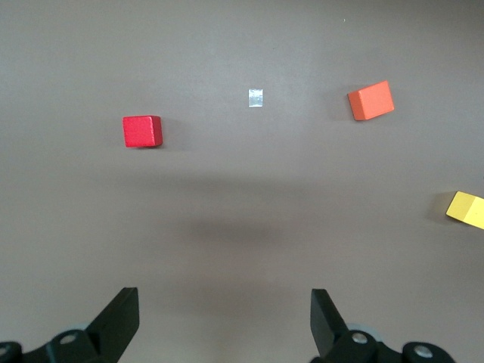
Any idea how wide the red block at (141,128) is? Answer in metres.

About 0.059 metres

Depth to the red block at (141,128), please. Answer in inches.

About 18.6 inches

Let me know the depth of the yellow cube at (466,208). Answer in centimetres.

About 52.2 centimetres

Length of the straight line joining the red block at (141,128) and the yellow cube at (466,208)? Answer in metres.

About 0.582 metres

